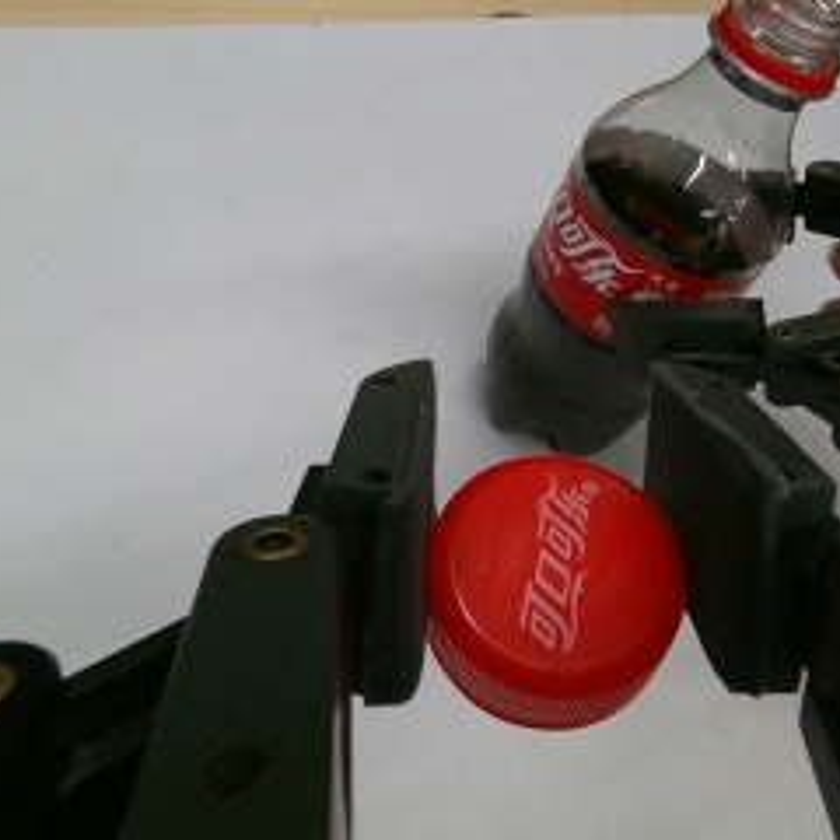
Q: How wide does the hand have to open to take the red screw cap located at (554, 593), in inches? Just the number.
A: 1.2
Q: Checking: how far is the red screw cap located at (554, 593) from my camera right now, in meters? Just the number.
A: 0.084
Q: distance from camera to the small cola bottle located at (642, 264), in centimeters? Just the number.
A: 20.1
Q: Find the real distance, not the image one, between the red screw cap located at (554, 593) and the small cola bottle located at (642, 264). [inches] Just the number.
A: 5.3
